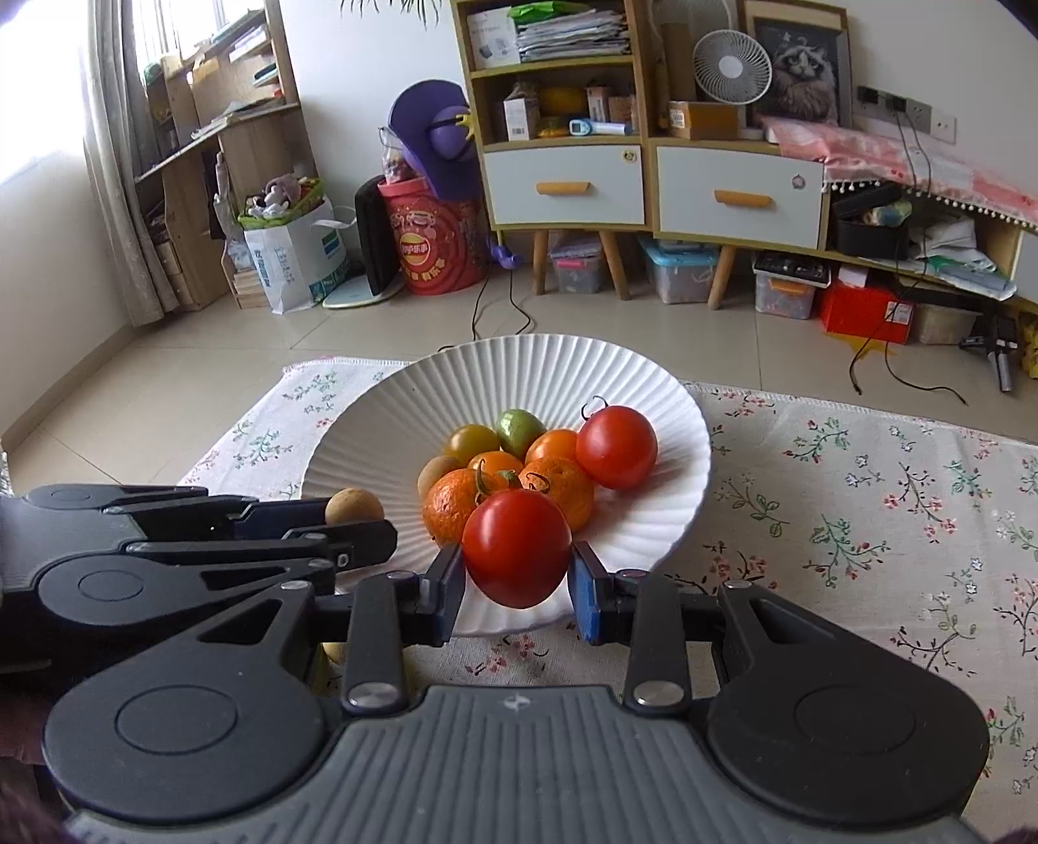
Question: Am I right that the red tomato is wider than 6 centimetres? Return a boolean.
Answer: False

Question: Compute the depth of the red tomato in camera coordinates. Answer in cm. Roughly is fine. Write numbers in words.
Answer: Twelve centimetres

